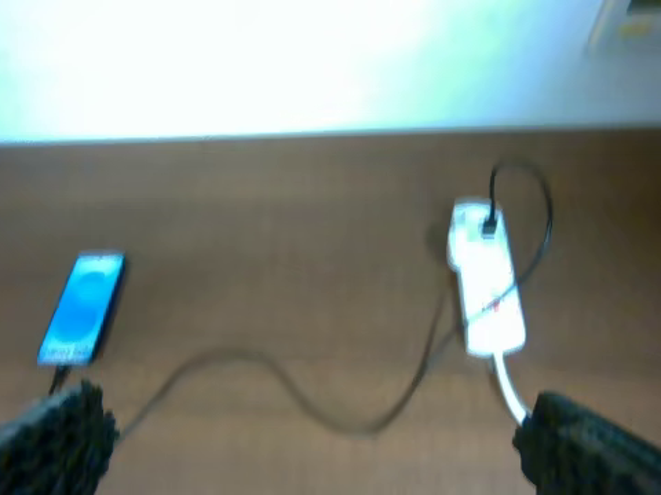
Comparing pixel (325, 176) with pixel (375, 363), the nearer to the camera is pixel (375, 363).
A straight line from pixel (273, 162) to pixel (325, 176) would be 96 mm long.
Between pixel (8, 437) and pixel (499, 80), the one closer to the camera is pixel (8, 437).
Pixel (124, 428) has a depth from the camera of 502 mm.
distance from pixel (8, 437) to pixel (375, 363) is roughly 490 mm
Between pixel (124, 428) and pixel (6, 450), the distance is 507 mm.
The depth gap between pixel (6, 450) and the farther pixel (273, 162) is 682 mm.
